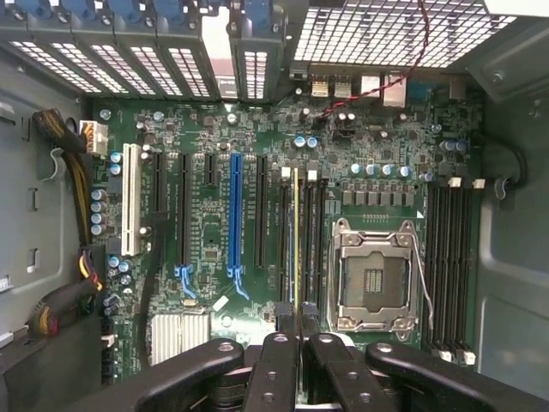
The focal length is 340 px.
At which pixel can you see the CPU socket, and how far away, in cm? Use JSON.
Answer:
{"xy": [373, 279], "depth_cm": 28.0}

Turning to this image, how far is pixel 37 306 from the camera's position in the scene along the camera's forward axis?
206mm

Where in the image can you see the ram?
[297,233]

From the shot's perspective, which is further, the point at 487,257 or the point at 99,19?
the point at 487,257

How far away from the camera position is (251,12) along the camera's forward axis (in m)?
0.156

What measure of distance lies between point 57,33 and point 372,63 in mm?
192

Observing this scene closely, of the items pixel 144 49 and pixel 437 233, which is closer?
pixel 144 49

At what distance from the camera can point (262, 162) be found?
27.1 cm

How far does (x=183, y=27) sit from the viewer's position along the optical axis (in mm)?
162

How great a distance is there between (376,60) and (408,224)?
13.3 cm

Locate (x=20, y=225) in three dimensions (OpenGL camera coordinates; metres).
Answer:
(-0.151, -0.009, -0.199)

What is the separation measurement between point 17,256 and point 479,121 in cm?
35.4

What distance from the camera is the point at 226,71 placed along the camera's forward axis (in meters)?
0.210

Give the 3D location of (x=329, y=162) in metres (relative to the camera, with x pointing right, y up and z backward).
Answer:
(0.046, 0.039, -0.278)

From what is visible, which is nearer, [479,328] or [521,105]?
[521,105]

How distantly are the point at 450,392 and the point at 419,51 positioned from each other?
0.668 ft

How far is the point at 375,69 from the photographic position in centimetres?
24.4

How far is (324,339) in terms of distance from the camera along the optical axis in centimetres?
11.2

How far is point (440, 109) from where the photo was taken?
0.283 meters
